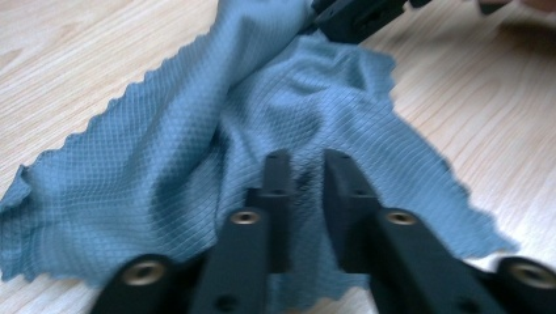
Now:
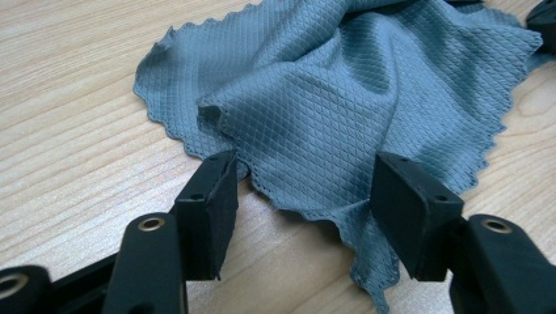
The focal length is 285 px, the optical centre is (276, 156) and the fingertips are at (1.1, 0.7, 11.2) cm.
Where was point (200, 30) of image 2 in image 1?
[62, 155]
